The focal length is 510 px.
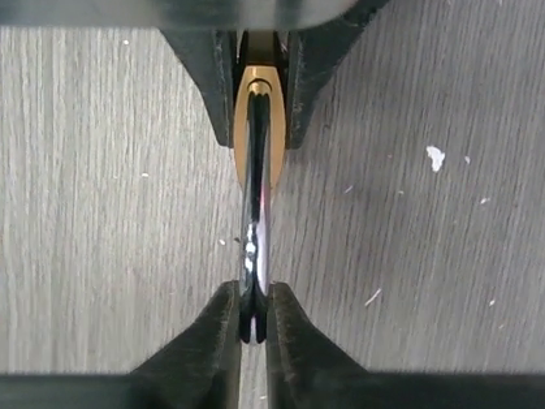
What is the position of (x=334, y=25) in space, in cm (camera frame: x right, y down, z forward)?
(1.4, -4.1, 12.1)

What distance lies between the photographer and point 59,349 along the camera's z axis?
23.9cm

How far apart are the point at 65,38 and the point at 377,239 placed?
156 mm

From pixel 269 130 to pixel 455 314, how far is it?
12.7 cm

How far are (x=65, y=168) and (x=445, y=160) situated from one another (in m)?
0.162

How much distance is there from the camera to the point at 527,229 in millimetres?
212

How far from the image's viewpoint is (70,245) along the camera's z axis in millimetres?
230

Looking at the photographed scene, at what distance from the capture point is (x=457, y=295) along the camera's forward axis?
0.717ft

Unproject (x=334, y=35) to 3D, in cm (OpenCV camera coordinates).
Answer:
(1.5, -4.0, 12.4)

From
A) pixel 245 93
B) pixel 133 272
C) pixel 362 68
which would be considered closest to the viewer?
pixel 245 93

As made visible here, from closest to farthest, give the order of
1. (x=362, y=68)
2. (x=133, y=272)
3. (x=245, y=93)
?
1. (x=245, y=93)
2. (x=362, y=68)
3. (x=133, y=272)

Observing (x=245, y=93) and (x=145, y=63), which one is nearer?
(x=245, y=93)

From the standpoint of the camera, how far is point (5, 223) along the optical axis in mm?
231

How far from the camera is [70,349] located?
0.239 m

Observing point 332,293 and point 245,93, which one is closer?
point 245,93

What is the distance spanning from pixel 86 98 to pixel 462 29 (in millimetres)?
156

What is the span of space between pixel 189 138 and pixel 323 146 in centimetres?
5.6

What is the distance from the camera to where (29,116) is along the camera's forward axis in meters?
0.222

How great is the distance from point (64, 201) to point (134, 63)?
0.069 meters

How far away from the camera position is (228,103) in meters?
0.159

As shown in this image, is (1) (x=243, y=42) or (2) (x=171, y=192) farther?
(2) (x=171, y=192)

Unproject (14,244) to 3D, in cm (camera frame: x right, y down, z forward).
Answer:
(-11.9, 1.8, 23.2)

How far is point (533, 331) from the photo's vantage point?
218 millimetres
